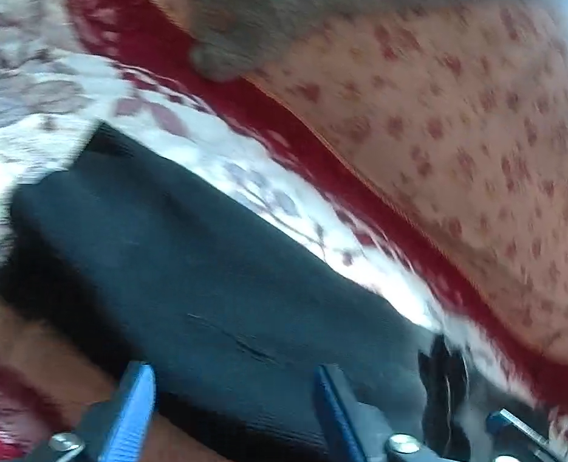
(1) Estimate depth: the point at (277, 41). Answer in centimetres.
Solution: Roughly 41.3 centimetres.
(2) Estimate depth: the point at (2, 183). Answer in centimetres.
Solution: Roughly 16.9 centimetres.
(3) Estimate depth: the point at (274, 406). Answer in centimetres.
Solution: Roughly 14.1 centimetres.
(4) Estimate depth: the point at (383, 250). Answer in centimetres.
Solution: Roughly 37.7 centimetres.
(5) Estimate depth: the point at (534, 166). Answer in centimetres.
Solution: Roughly 49.8 centimetres.
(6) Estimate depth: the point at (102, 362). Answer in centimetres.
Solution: Roughly 13.7 centimetres.
